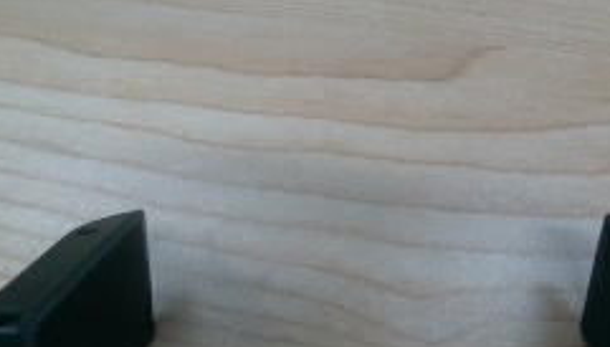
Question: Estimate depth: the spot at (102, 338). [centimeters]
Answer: Somewhere near 8.0cm.

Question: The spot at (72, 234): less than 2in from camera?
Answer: no

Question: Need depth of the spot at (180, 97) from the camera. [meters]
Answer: Maybe 0.150m.

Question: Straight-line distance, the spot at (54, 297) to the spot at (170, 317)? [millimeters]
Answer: ~56mm

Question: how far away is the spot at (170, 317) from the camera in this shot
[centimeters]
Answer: 12.3cm, roughly.

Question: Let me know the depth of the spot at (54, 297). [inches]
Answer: Close to 2.7in.

